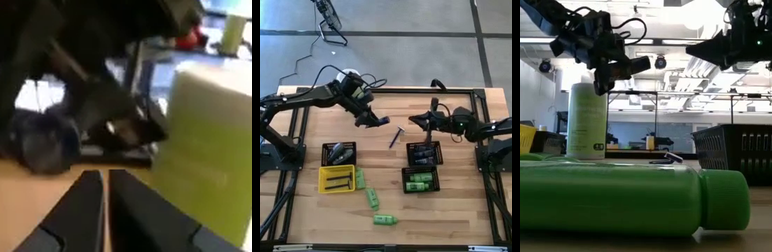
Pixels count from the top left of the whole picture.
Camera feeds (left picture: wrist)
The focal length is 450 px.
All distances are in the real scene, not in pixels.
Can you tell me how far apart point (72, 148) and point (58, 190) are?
0.409 m

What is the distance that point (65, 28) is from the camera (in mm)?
270

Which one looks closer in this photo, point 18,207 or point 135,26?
point 135,26

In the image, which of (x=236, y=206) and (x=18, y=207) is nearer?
(x=236, y=206)

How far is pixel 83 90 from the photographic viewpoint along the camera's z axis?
0.278 metres

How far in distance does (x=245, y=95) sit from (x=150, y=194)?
0.300 metres

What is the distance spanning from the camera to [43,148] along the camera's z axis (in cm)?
19.2

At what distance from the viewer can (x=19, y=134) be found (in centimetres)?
19.4

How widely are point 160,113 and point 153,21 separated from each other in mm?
74

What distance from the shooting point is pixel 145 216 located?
0.260ft

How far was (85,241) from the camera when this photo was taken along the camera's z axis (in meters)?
0.068

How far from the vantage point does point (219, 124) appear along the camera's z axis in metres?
0.381

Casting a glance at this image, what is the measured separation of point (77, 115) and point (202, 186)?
17.8 cm

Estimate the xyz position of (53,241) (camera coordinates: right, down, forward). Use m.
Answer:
(-0.011, 0.018, 0.068)

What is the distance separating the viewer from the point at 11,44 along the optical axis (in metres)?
0.237

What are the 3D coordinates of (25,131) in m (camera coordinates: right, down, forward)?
(-0.045, 0.002, 0.193)

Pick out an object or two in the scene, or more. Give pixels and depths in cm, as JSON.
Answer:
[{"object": "canister", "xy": [228, 149], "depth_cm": 38.6}]
